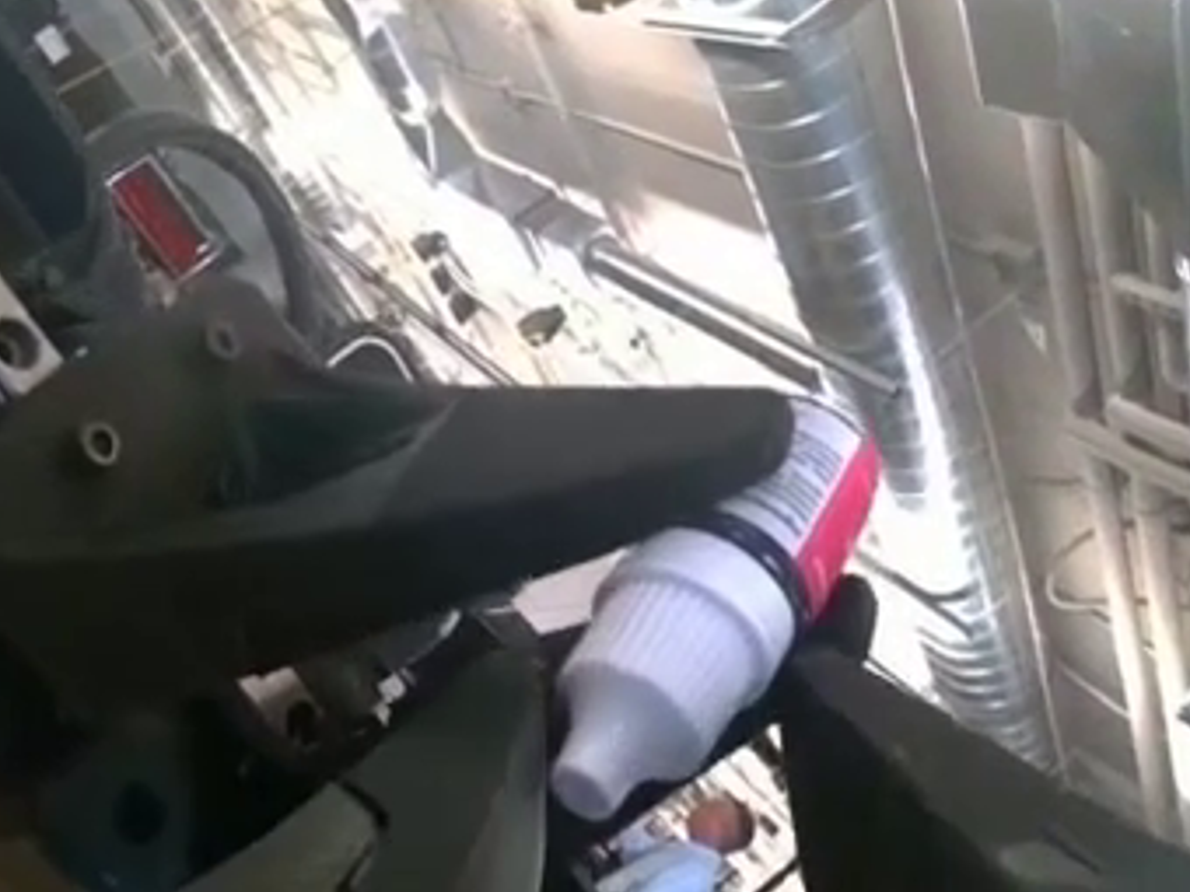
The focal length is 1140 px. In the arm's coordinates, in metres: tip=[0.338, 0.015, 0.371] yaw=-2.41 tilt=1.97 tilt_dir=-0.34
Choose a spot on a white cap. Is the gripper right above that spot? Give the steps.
White cap: at (673, 662)
Where the gripper would land: (666, 712)
Gap right in the image ≈ -0.002 m
Gap up in the image ≈ -0.009 m (as if seen from straight overhead; perspective puts the point's pixel above the landing spot)
Image right, in the arm's axes = (cos(yaw), sin(yaw)) = (cos(-2.41), sin(-2.41)) = (-0.744, -0.668)
Image up, in the arm's axes = (-sin(yaw), cos(yaw)) = (0.668, -0.744)
Move = gap right · image right + gap up · image up = -0.002 · (-0.744, -0.668) + (-0.009) · (0.668, -0.744) = (-0.005, 0.008) m
New position = tip + move = (0.338, 0.015) + (-0.005, 0.008) = (0.333, 0.023) m
Distance to move = √((-0.005)² + 0.008²) = 0.009 m
Lined up (within 0.02 m)? 0.009 < 0.02, so yes
